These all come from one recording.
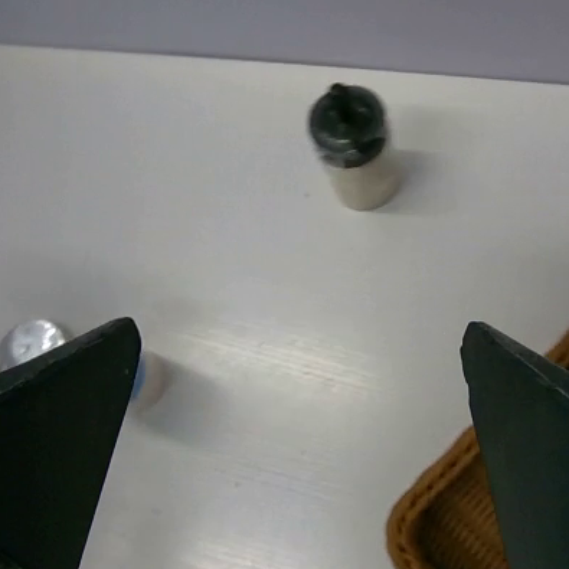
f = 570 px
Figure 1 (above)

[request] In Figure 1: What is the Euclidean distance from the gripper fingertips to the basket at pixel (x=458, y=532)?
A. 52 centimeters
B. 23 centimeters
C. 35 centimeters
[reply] C. 35 centimeters
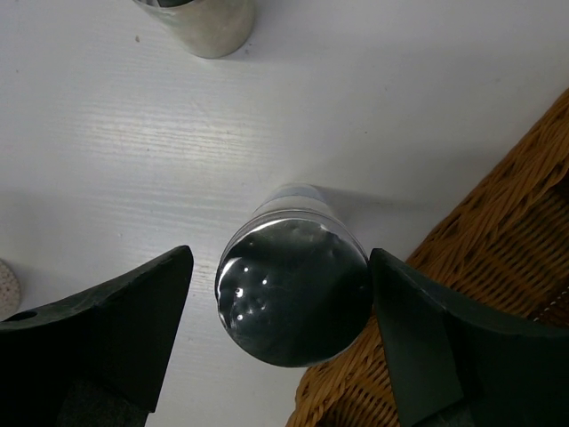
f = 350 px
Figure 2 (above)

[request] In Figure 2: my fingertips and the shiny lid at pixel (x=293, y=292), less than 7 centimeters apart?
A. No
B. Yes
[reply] B. Yes
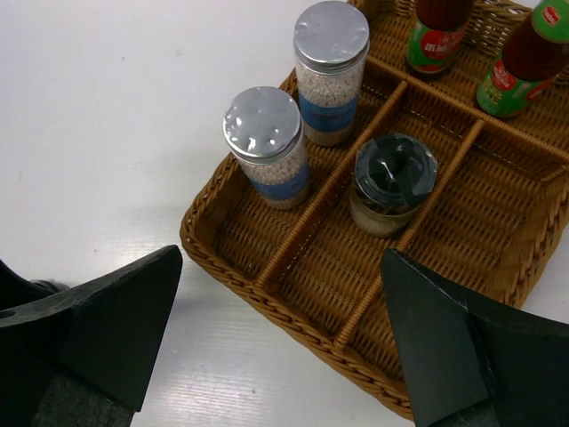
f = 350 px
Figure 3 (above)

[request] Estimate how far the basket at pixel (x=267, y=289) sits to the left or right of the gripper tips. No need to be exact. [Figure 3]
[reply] left by 2 centimeters
